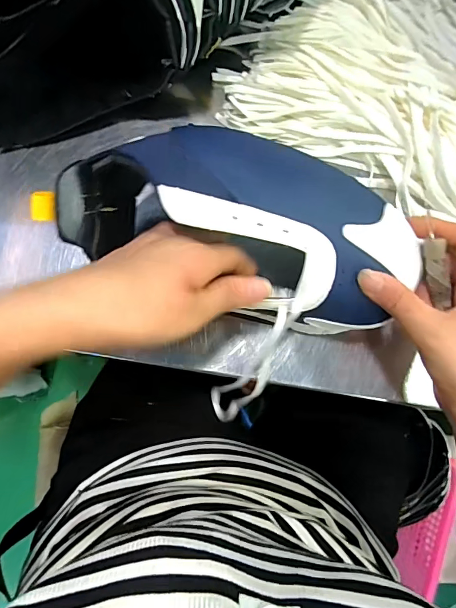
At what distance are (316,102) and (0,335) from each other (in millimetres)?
305

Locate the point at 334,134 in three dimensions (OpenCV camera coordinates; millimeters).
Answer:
(92, -147, 359)

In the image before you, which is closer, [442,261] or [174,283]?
[174,283]

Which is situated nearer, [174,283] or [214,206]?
[174,283]

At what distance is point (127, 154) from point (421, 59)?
0.274 m

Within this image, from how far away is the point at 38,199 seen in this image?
0.811ft

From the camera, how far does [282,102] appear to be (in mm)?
358

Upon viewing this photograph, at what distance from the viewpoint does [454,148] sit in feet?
1.142

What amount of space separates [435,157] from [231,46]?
0.686 ft

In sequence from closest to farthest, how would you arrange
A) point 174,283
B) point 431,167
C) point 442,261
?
point 174,283 < point 442,261 < point 431,167

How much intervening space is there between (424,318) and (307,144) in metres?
0.194

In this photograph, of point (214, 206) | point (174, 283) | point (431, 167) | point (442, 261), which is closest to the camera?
point (174, 283)

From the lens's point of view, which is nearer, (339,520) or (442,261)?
(442,261)

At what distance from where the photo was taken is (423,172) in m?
0.349

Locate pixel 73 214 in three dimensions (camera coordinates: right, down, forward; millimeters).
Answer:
(-99, -58, 265)

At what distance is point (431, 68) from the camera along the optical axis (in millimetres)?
351

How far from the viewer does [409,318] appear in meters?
0.255

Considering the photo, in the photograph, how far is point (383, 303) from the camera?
264mm

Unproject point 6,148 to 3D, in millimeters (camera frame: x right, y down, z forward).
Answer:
(-195, -137, 365)

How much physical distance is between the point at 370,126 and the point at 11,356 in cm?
32.3

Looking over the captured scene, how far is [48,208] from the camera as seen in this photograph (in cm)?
25.3

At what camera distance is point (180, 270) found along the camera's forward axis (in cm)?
22.9

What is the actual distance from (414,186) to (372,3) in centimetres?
16.3
